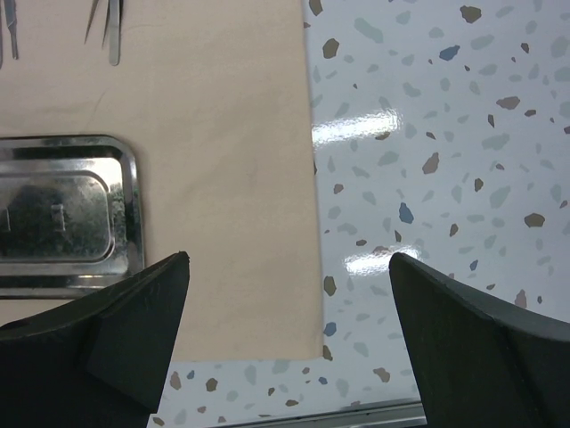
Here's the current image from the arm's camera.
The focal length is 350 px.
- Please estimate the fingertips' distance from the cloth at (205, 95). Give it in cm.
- Something like 24.6 cm.
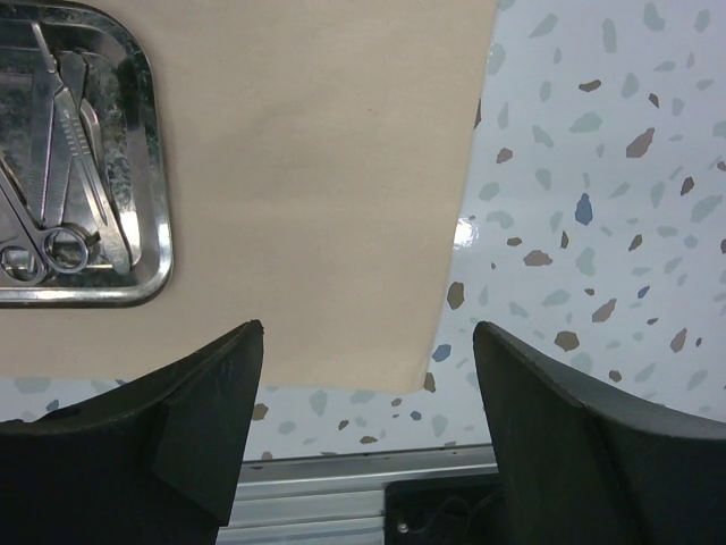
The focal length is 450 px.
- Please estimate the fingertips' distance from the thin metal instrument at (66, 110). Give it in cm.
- Something like 21.6 cm.
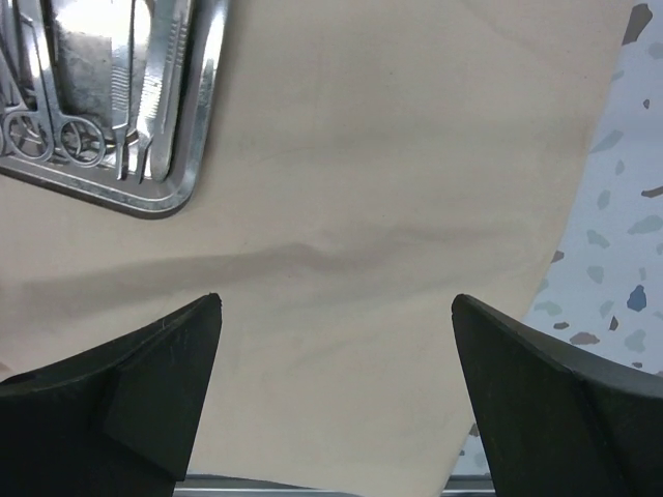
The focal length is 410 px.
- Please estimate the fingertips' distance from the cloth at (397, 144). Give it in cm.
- Something like 12.0 cm.
